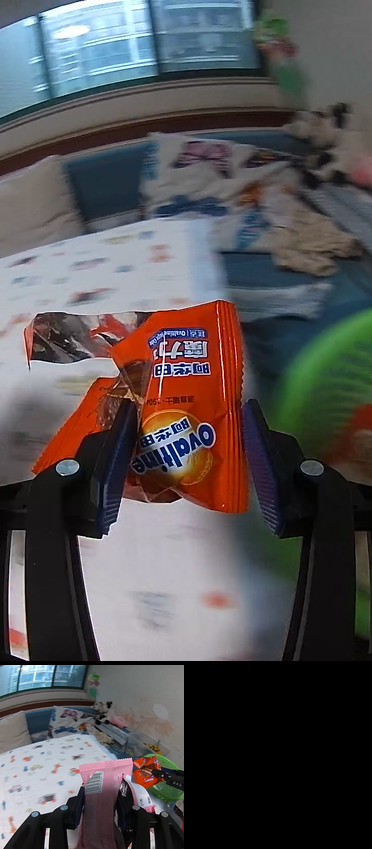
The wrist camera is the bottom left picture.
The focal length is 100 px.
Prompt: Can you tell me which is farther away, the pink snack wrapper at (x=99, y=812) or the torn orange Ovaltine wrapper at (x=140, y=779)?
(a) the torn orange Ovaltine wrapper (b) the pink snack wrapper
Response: (a)

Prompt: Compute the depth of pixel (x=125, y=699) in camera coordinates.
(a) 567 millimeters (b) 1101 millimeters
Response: (b)

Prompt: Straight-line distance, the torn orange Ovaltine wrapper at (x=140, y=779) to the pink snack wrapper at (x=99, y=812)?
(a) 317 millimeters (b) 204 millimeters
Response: (b)

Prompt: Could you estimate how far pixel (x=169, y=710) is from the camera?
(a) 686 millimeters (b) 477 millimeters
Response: (a)

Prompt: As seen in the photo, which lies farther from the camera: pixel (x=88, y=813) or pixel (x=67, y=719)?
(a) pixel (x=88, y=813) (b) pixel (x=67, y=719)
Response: (b)

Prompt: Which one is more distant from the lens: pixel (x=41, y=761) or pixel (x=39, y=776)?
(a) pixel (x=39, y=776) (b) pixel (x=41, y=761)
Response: (b)

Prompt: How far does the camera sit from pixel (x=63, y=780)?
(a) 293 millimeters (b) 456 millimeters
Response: (a)

